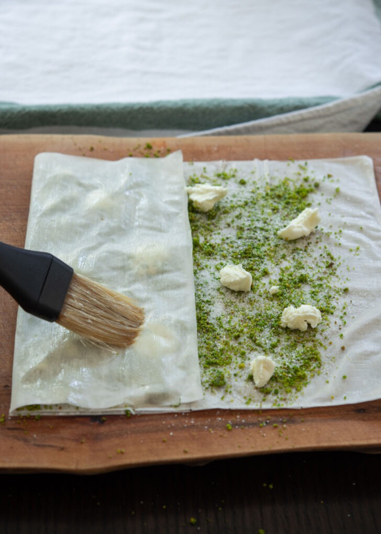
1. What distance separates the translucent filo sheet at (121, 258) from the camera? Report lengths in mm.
563
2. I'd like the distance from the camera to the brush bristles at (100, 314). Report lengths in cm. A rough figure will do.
52
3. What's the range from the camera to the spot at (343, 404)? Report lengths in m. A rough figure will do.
0.52
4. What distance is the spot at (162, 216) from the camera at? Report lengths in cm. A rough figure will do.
59
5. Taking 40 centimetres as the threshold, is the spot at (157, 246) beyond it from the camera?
yes
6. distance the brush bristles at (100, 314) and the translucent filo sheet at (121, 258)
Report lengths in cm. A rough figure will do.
6
